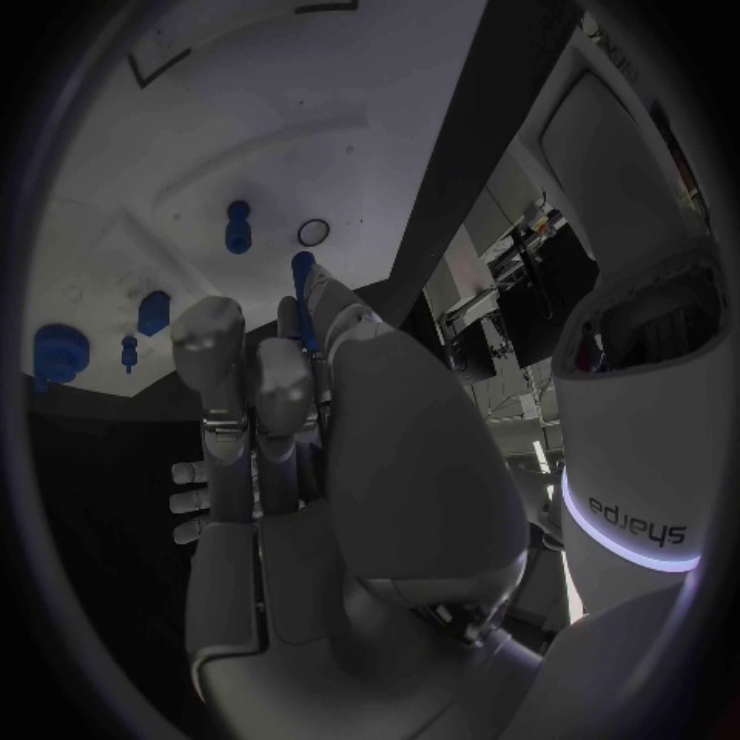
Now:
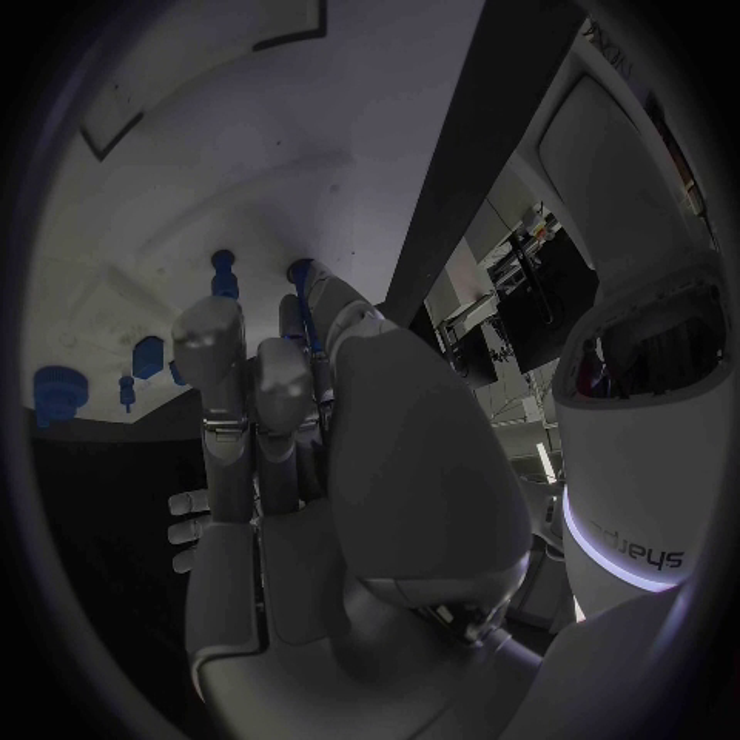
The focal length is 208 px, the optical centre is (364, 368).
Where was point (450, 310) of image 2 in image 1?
[450, 303]
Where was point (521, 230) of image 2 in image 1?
[523, 225]
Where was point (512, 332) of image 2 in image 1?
[512, 328]
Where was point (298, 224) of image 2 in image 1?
[313, 183]
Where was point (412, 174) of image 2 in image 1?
[420, 147]
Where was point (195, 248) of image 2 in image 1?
[212, 197]
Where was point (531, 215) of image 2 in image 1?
[533, 210]
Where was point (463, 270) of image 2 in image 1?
[463, 263]
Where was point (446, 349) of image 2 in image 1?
[445, 342]
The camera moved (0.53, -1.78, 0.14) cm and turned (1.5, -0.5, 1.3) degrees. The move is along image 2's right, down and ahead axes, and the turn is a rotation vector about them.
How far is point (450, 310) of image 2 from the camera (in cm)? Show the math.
Match in image 1: (450, 303)
Lens distortion: too large to triangulate
Estimated depth ≈ 126.7 cm
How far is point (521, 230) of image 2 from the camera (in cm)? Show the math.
Match in image 1: (523, 225)
Lens distortion: too large to triangulate
Estimated depth ≈ 70.2 cm
